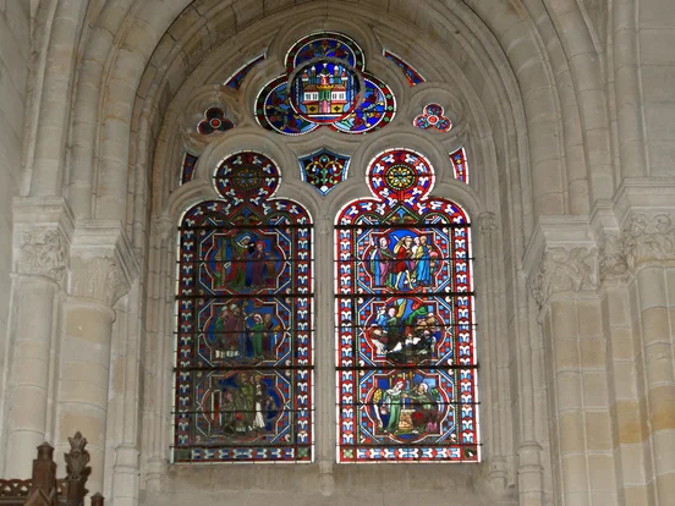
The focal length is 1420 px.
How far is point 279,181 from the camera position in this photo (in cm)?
1873

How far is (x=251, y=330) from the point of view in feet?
57.9

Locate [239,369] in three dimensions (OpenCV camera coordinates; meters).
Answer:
(-1.21, 1.43, 17.45)

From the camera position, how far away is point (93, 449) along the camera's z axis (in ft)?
47.2

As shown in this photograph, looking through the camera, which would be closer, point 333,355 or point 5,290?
point 5,290

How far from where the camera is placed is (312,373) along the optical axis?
17359 millimetres

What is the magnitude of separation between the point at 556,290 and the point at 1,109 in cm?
605

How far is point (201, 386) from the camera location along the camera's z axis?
684 inches

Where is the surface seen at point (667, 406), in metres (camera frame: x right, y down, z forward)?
(3.16, 1.47, 13.65)

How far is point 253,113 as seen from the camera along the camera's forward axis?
19218mm

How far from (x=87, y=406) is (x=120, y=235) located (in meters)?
1.94

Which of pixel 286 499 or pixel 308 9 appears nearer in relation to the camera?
pixel 286 499

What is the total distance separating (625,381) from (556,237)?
1.80m

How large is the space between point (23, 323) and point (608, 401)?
5.98 m

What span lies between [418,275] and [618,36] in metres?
4.22

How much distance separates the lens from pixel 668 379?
13753 millimetres

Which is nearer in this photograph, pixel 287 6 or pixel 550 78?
pixel 550 78

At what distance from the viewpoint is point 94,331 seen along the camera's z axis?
14857mm

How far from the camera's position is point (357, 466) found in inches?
656

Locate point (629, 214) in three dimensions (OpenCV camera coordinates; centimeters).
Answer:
(298, -39, 1454)

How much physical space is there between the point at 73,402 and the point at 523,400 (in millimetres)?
4961
